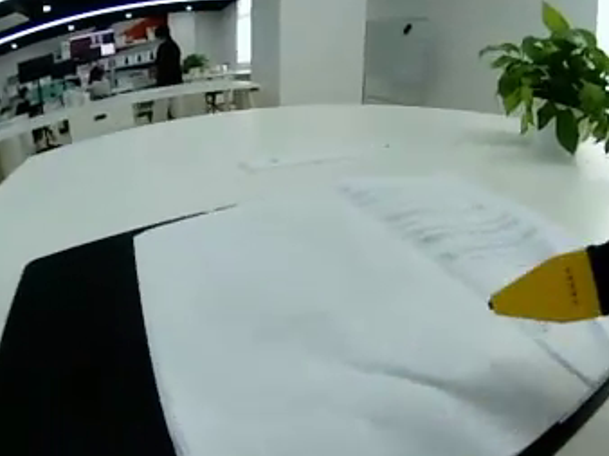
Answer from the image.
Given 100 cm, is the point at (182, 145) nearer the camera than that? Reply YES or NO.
YES.
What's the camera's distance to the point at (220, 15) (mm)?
I'd estimate 6146 mm.
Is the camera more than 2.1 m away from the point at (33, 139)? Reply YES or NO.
YES.
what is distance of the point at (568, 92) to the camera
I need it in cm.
About 64.9 cm.
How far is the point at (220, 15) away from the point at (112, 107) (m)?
About 5.308 m apart.
